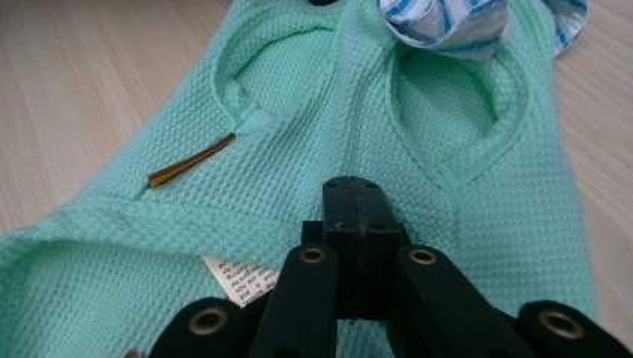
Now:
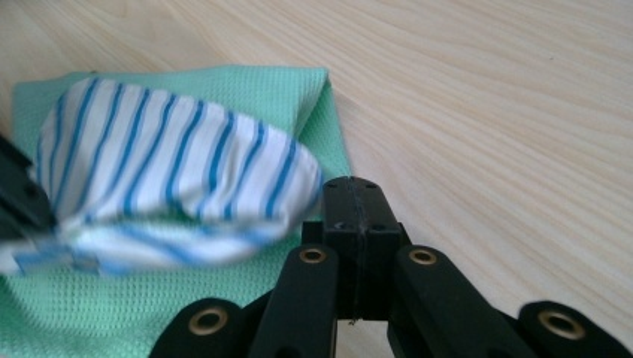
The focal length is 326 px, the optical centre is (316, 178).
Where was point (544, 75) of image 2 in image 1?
out of view
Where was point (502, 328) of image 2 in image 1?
on the gripper
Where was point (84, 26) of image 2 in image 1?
out of view
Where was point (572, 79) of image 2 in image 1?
out of view
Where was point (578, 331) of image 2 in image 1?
on the gripper
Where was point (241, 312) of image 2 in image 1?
on the gripper
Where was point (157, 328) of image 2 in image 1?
out of view
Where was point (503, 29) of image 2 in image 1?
out of view
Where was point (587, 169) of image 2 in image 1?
out of view
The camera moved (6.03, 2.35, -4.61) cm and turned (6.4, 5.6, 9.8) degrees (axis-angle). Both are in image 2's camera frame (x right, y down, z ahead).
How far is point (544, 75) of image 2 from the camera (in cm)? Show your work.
Match in image 1: out of view, so can't triangulate
Estimated depth: about 18.5 cm
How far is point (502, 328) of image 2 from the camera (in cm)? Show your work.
Match in image 1: it moves with the camera, so can't triangulate
Estimated depth: about 4.8 cm
